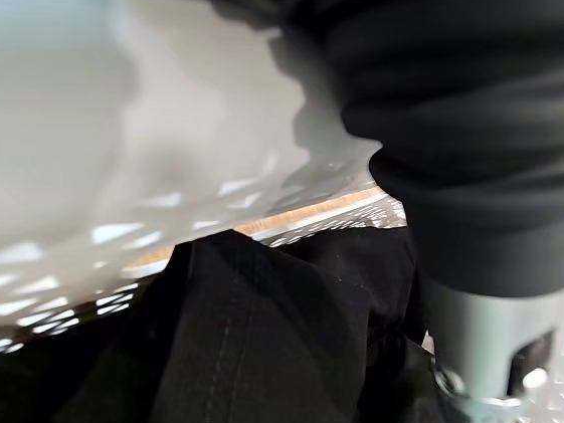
### In this picture, how far from the camera is point column 309, row 150 (cm)? Roughly is fine.
8 centimetres.

### What depth would a depth sensor at the camera report for point column 448, row 305 (cm)? Roughly is fine.
7 centimetres.

### Point column 478, row 238 is how far from the camera (cm)? Roughly is fine.
6 centimetres.

### Give me the depth of point column 97, row 236. Report lengths in cm. Roughly is fine.
7 centimetres.

### Give me the depth of point column 422, row 195. Report lengths in cm. Roughly is fine.
6 centimetres.

### Report the depth value at point column 103, row 194. Report lengths in cm. Roughly is fine.
6 centimetres.

### In three-dimensional space, how far apart are point column 97, row 236 and point column 478, row 238 (cm)? Roughly is fine.
8 centimetres.

